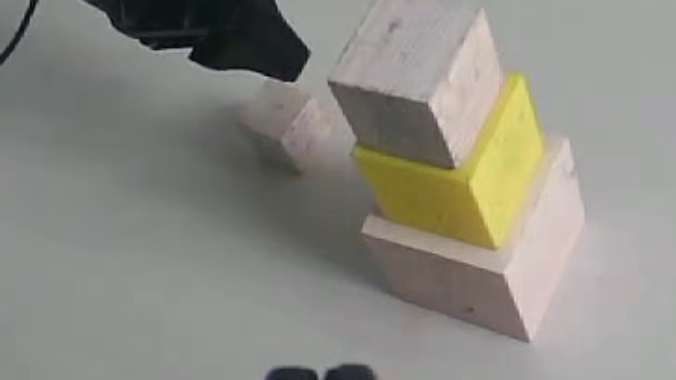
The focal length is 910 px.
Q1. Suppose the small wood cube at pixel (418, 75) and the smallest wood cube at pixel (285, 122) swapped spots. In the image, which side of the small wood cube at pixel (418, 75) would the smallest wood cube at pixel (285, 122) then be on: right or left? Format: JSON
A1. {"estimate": "right"}

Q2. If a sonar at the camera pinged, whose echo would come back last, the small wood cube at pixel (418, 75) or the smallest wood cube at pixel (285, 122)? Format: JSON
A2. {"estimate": "the smallest wood cube"}

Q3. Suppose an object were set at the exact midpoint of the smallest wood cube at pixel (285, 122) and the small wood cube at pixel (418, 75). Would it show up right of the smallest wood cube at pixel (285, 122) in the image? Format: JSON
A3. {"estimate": "yes"}

